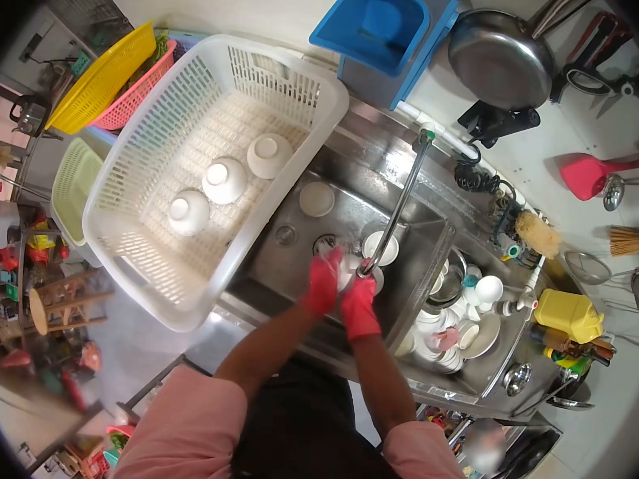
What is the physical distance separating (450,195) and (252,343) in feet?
1.978

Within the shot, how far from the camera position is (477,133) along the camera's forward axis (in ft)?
1.102

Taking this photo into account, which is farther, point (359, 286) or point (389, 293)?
point (389, 293)

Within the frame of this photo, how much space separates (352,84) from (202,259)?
51.4 cm

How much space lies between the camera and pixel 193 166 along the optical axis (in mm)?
551

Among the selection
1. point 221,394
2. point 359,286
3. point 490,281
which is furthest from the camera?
point 490,281

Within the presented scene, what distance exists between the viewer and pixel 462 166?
43.9cm

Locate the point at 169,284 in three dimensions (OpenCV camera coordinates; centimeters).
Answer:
(-32.5, 9.4, 45.2)

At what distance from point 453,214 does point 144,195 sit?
875 mm

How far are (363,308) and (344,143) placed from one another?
467 millimetres

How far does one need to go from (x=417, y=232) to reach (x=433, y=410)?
1.157 metres

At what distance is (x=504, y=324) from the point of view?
69.7 centimetres

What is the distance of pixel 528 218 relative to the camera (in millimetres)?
414

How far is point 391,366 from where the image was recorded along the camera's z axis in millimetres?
397

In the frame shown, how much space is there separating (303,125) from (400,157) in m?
0.262

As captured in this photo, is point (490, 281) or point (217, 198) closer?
point (217, 198)

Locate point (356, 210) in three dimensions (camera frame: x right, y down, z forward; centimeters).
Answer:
(12.9, -10.1, 85.5)

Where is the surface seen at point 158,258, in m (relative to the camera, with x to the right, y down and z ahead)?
(-0.395, 0.042, 0.507)

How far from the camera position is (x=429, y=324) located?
2.562 feet

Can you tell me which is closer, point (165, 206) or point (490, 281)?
point (165, 206)

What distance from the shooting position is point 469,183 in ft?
1.336

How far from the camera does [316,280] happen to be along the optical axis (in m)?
0.552

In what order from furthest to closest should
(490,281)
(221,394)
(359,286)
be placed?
1. (490,281)
2. (359,286)
3. (221,394)
